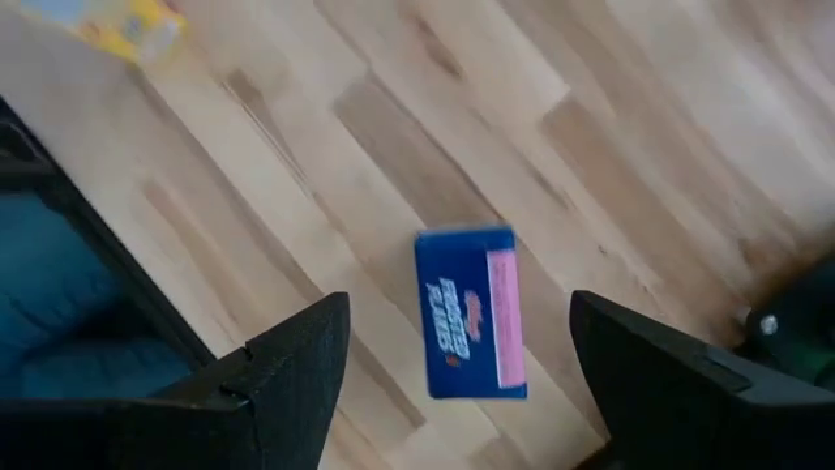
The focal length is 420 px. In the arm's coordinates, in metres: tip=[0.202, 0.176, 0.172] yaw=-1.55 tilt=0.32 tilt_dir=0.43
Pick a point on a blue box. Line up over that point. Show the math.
Blue box: pixel (474, 313)
Spot straight below the gripper: (472, 272)
Gap right in the image ≈ 0.002 m
Gap up in the image ≈ -0.017 m
Image right, in the arm's axes = (cos(yaw), sin(yaw)) = (cos(-1.55), sin(-1.55)) = (0.021, -1.000)
Image up, in the arm's axes = (-sin(yaw), cos(yaw)) = (1.000, 0.021)
Move = gap right × image right + gap up × image up = 0.002 × (0.021, -1.000) + (-0.017) × (1.000, 0.021) = (-0.017, -0.002) m
New position = tip + move = (0.202, 0.176) + (-0.017, -0.002) = (0.185, 0.174) m
Distance to move = √((-0.017)² + (-0.002)²) = 0.017 m
Lined up before moving (within 0.02 m)? 0.017 < 0.02, so yes
